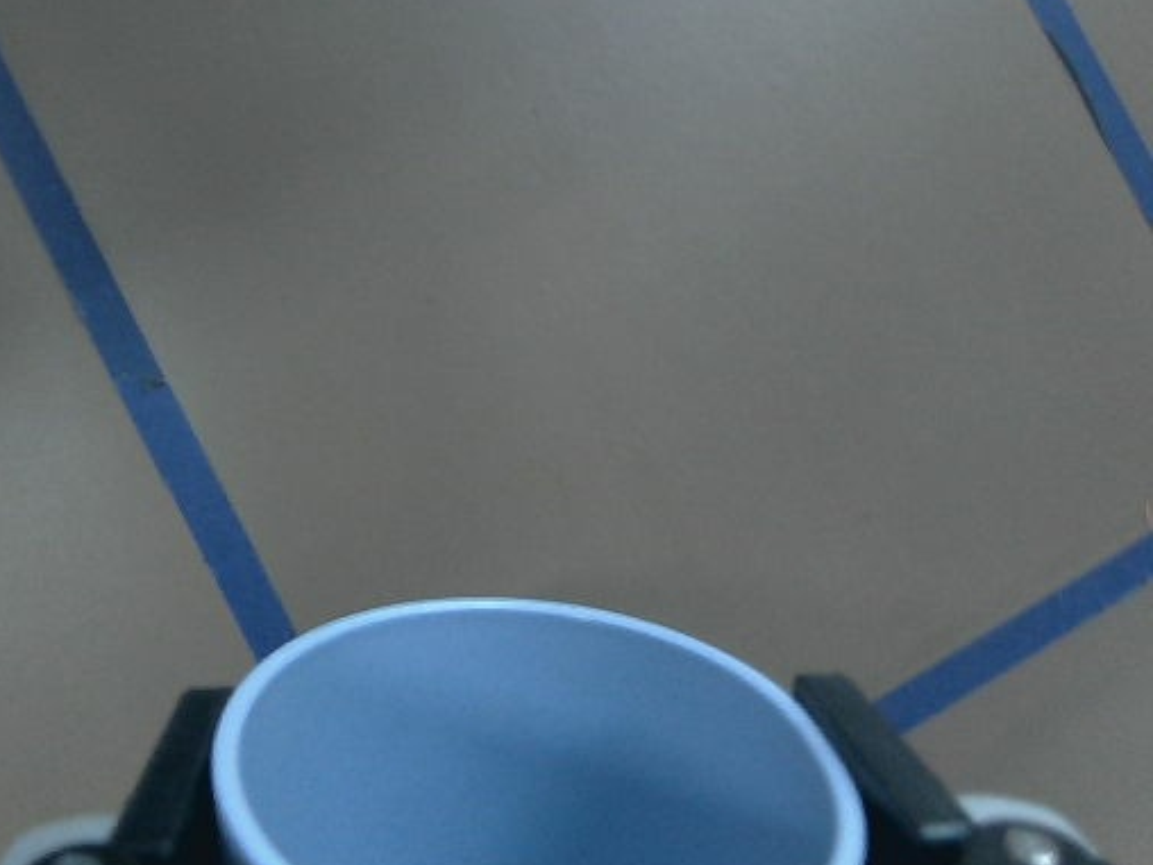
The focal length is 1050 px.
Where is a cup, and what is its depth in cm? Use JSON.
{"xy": [495, 738], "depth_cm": 16.0}
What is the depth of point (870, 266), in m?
0.249
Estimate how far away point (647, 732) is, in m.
0.152
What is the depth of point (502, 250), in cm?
23.7
